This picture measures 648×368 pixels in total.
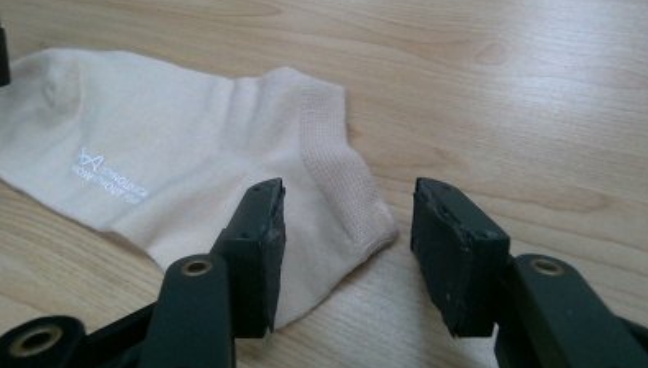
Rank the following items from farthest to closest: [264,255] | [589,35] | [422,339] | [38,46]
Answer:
[38,46] → [589,35] → [422,339] → [264,255]

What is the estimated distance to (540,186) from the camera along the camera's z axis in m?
0.115

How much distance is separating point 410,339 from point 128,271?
0.300ft

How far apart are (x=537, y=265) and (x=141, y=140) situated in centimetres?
14.5

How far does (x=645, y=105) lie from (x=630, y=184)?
0.036 meters

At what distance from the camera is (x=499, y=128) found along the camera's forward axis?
5.08 inches

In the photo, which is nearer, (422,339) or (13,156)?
(422,339)

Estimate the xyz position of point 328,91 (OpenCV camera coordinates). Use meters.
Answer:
(0.002, -0.037, 0.144)

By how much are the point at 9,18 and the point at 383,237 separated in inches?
10.33

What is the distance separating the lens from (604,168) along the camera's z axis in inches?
4.56

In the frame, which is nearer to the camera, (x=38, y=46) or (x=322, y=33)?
(x=322, y=33)

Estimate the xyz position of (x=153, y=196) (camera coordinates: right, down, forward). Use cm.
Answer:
(-5.6, 0.4, 11.6)

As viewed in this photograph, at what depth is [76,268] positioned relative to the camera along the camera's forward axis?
0.392ft

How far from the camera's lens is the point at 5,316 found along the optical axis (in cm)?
11.4

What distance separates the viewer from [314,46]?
16.6cm

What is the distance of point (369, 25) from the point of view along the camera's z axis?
169 millimetres

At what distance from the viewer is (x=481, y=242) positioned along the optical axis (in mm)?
66

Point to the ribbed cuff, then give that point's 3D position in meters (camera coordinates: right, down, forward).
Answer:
(343, 189), at (0.007, 0.002, 0.118)
